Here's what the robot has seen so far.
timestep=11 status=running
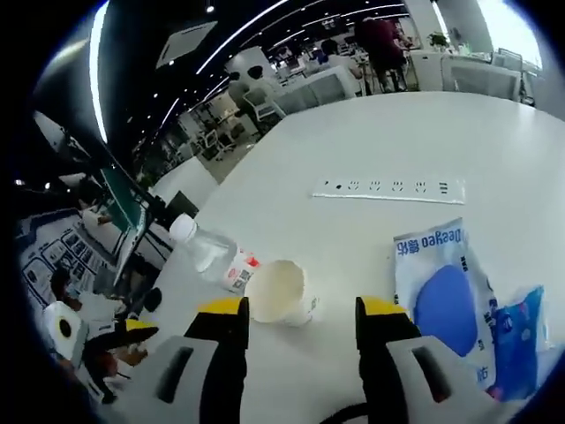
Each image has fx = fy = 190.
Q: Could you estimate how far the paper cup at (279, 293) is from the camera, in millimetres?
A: Roughly 187mm
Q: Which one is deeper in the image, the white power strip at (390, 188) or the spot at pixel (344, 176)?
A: The spot at pixel (344, 176)
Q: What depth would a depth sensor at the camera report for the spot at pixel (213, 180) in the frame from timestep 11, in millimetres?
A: Roughly 1956mm
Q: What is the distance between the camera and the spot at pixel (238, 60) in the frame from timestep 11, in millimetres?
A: Roughly 3387mm
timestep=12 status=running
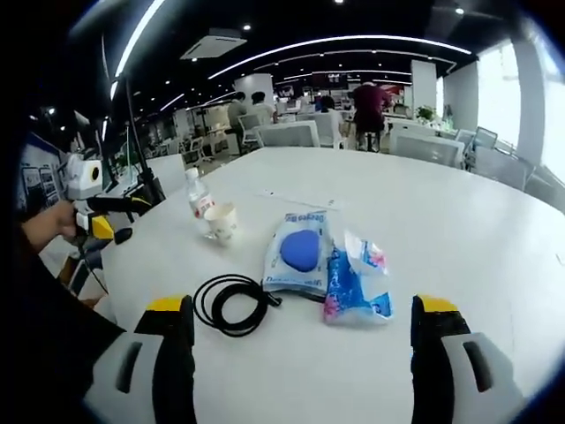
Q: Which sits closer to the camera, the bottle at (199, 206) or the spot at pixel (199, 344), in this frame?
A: The spot at pixel (199, 344)
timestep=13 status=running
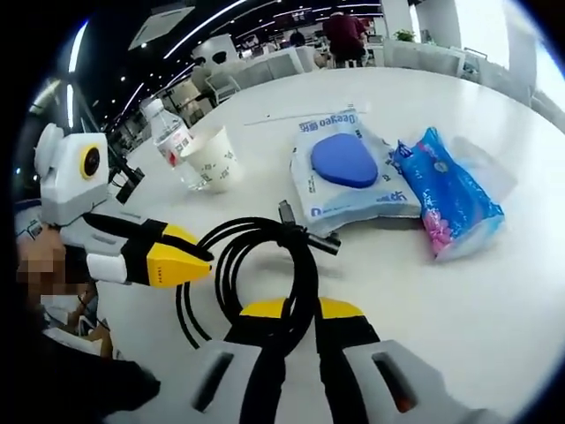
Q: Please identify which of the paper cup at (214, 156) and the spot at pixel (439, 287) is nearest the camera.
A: The spot at pixel (439, 287)
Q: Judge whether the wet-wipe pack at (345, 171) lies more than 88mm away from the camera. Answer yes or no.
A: Yes
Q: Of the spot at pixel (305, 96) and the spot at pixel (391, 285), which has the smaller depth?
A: The spot at pixel (391, 285)
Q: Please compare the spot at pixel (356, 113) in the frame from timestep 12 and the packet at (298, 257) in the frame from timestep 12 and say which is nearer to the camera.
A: The packet at (298, 257) in the frame from timestep 12
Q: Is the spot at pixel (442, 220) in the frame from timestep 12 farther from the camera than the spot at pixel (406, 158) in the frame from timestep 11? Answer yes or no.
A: Yes
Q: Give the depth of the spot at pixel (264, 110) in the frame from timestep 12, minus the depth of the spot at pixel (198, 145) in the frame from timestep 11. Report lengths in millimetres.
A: -1037mm
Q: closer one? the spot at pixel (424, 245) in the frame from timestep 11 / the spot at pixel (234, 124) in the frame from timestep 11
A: The spot at pixel (424, 245) in the frame from timestep 11
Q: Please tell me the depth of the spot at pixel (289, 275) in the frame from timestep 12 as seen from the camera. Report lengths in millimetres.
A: Roughly 321mm
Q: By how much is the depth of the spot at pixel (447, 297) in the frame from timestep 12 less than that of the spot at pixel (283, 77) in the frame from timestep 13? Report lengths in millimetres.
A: 643mm
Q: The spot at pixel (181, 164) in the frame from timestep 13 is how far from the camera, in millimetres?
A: Roughly 252mm
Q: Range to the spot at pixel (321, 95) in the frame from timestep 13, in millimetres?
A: Roughly 445mm
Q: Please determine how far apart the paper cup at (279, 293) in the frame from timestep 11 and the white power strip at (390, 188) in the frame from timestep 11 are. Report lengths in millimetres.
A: Roughly 263mm
